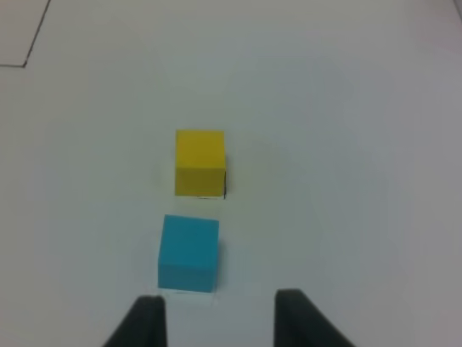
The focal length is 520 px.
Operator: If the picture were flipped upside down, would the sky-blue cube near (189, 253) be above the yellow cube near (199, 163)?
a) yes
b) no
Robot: a
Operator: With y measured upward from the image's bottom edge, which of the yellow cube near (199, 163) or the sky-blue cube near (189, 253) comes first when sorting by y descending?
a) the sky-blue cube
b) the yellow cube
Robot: b
